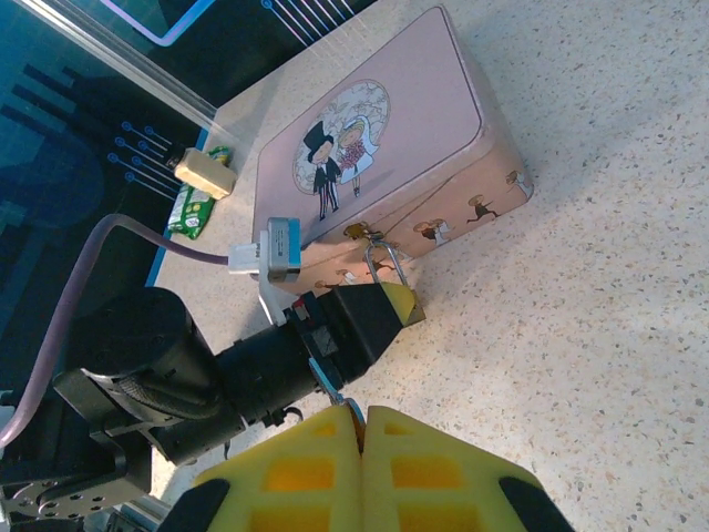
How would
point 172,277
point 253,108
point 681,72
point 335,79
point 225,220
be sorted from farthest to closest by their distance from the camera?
point 253,108 > point 172,277 > point 225,220 > point 335,79 > point 681,72

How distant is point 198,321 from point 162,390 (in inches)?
16.17

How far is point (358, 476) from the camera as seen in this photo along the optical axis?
6.5 centimetres

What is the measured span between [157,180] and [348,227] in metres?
0.683

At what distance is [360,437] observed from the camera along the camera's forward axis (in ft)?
0.252

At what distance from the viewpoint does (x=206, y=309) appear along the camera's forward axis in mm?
610

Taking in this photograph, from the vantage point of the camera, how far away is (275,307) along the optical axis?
302mm

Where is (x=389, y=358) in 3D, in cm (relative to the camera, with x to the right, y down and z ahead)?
(2.8, 7.4, 36.7)

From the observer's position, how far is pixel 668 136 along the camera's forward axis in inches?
11.21

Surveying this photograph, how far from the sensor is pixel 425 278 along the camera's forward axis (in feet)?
1.225

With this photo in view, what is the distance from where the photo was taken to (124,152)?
831mm

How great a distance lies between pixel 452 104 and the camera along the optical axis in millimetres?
308

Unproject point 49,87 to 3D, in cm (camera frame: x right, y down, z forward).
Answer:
(-53.5, -32.0, 74.8)

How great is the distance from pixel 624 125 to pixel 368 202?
19.2cm

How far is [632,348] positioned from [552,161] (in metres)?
0.156

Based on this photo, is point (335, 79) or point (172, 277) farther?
point (172, 277)

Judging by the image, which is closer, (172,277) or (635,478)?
(635,478)

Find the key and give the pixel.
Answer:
(346, 401)
